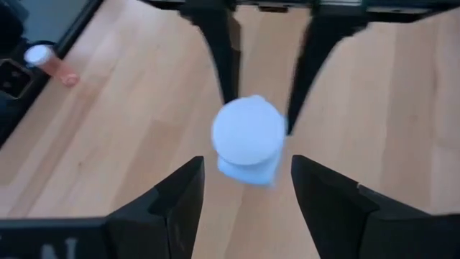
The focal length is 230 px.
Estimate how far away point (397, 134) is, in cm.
27.0
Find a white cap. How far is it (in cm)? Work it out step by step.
Location: (39, 54)
Edge pixels: (38, 44), (38, 65)
Span in the image = 65 - 44 = 21 px
Actual span ~ 2.6 cm
Distance from the camera = focal length * actual span / span in the image = 230 * 2.6 / 21 = 28.5 cm
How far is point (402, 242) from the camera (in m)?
0.049
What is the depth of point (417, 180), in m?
0.249
